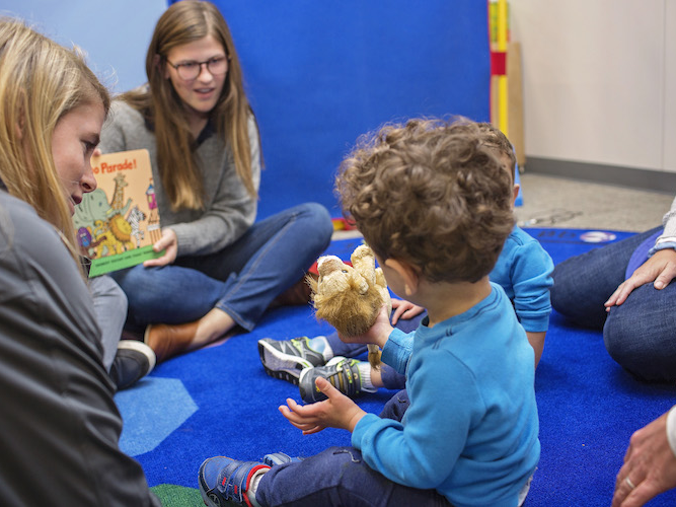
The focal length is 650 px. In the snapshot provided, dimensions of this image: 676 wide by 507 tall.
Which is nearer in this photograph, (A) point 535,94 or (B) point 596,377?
(B) point 596,377

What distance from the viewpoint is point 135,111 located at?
187cm

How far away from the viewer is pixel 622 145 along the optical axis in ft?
9.84

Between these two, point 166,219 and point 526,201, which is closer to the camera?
point 166,219

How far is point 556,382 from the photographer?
1360 mm

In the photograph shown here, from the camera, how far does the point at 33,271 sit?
545 millimetres

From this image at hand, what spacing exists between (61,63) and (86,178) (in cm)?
19

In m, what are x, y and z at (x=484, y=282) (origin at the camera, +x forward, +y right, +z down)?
(0.78, 0.18, 0.03)

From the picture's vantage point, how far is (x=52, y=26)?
7.08 ft

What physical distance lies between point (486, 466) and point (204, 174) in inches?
54.9

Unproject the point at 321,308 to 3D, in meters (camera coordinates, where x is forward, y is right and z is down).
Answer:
(1.01, -0.03, 0.09)

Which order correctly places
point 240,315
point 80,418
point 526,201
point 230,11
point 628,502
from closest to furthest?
point 80,418 < point 628,502 < point 240,315 < point 230,11 < point 526,201

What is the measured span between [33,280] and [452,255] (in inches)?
16.5

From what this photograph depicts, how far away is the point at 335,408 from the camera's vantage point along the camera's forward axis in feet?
2.85

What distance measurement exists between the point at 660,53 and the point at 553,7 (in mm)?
713

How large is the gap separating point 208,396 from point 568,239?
144cm

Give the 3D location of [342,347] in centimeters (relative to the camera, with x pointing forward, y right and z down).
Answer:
(152, 1, 22)

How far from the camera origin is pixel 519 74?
3.57 metres

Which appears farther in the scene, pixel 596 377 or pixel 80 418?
pixel 596 377

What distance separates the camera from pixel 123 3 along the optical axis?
2297 mm

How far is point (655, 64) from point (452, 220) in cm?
250

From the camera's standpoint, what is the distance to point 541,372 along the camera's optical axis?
4.63 ft

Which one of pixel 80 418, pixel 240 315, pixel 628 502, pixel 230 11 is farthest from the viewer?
pixel 230 11
